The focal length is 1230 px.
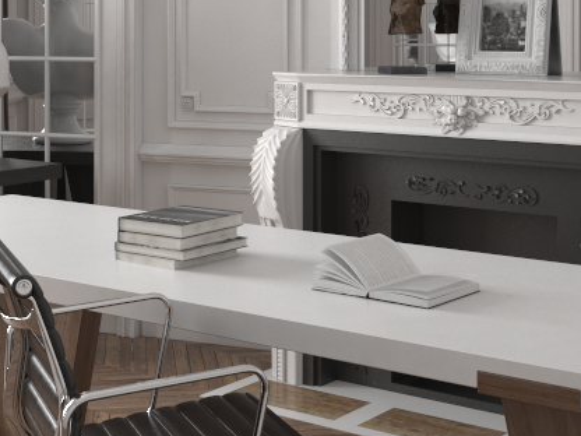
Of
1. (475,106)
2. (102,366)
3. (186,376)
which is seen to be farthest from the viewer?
(102,366)

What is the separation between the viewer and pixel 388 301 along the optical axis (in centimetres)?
262

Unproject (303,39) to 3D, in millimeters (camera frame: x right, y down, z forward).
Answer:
(58, -714, 4976)

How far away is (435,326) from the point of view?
2.43m

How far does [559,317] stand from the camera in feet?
8.27

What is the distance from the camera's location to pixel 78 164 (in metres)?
5.30

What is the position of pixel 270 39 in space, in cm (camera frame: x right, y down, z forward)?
(-8, -72, 502)

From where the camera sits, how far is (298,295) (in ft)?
8.73

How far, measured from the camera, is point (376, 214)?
459 cm

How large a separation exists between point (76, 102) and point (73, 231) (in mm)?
1964

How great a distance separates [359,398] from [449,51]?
129 centimetres

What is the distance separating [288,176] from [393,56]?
647mm

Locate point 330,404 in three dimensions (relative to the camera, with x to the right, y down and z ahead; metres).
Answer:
(0.13, 0.64, 4.47)

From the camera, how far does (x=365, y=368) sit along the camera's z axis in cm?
470

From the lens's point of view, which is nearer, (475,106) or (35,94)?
(475,106)

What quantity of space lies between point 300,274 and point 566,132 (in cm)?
148

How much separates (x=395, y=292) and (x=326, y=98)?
1.99 metres

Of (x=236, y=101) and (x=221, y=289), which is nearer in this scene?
(x=221, y=289)

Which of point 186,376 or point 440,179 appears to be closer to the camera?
point 186,376

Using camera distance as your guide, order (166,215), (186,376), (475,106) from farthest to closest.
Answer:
(475,106), (166,215), (186,376)

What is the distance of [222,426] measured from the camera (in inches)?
96.4

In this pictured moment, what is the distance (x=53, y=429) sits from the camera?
2148mm

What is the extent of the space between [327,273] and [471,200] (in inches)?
69.5
